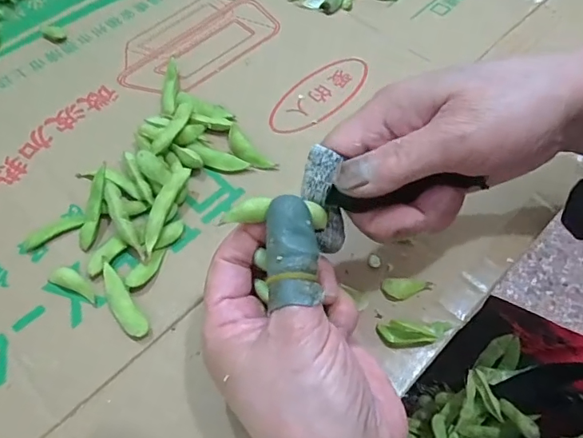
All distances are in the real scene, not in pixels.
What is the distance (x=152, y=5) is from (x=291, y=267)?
0.331m

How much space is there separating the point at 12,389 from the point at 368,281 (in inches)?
8.09

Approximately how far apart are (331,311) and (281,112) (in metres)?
0.179

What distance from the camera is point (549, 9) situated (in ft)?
1.303

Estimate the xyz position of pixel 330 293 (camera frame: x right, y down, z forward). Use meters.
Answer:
(0.018, 0.035, 0.220)

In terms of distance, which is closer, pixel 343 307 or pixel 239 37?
pixel 343 307

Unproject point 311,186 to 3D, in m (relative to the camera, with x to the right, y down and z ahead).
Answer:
(0.009, -0.016, 0.225)

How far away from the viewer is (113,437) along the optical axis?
0.242 metres

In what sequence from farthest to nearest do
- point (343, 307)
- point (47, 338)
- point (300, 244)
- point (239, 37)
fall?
point (239, 37)
point (47, 338)
point (343, 307)
point (300, 244)

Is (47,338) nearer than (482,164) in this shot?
No

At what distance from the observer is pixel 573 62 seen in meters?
0.204

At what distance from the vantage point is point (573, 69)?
0.201 m

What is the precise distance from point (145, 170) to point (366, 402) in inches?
7.92

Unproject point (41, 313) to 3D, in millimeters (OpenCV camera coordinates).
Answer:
(-146, 55, 273)

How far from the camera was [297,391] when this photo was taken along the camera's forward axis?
174 mm

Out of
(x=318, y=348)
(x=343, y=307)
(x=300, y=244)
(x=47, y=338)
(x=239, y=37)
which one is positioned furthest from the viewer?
(x=239, y=37)

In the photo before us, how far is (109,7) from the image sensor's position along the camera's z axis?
41.7cm

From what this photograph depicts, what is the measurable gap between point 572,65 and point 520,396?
0.326 meters

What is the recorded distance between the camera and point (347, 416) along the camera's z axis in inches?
6.86

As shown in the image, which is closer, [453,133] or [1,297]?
[453,133]

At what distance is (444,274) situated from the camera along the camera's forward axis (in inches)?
10.89

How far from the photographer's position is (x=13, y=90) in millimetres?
369

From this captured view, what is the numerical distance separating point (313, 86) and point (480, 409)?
319mm
